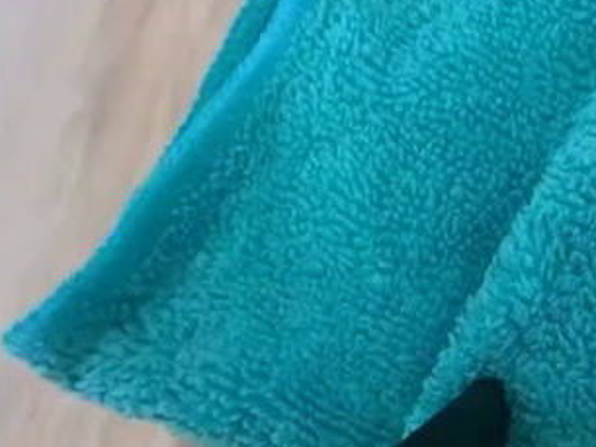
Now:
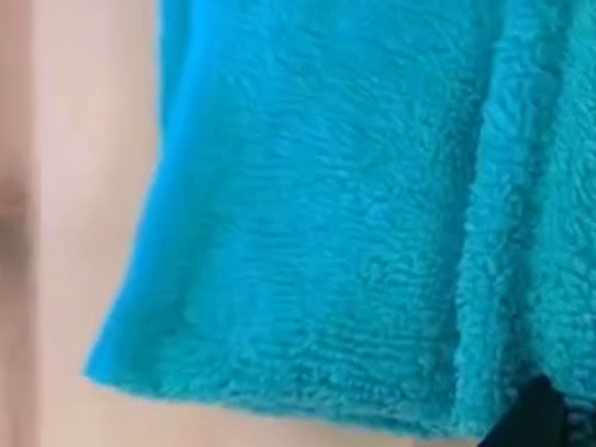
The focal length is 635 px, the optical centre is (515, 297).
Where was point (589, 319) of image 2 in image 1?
moved
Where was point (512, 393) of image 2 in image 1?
moved
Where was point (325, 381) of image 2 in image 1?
moved
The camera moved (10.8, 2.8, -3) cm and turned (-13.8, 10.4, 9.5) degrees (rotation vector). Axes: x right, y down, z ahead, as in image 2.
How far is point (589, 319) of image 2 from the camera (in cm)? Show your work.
Match in image 1: it moved, so can't triangulate
Estimated depth ~ 11.0 cm
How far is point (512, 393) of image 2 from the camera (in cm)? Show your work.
Match in image 1: it moved, so can't triangulate
Estimated depth ~ 11.6 cm
